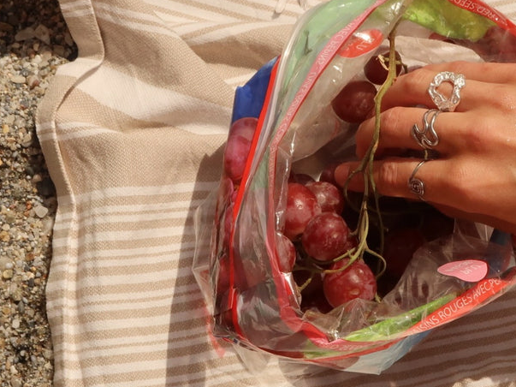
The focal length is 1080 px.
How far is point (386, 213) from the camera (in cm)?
52.0
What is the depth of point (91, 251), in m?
0.571
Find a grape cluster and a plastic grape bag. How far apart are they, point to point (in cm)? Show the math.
Grape cluster: at (334, 219), depth ≈ 48.3 cm
Plastic grape bag: at (395, 238), depth ≈ 51.4 cm
Difference in the image plane ≈ 2.9 cm
Depth difference = 51.4 - 48.3 = 3.1 cm
Distance = √(difference in the image plane² + depth difference²) = √(2.9² + 3.1²) = 4.2 cm
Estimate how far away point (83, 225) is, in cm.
58.0
